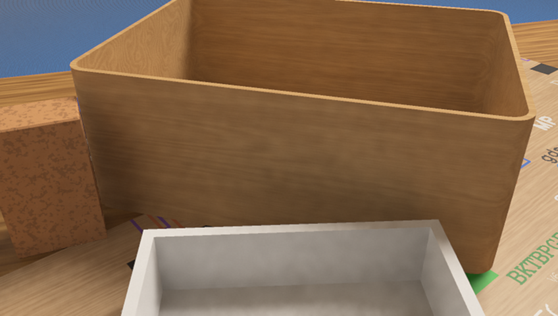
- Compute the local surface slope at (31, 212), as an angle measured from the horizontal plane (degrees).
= 90
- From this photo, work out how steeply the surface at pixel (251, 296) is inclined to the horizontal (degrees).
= 0
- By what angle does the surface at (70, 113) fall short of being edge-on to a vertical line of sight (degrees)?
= 90
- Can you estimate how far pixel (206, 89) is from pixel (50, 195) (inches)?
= 3.6
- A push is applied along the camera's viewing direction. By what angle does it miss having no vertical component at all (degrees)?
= 32
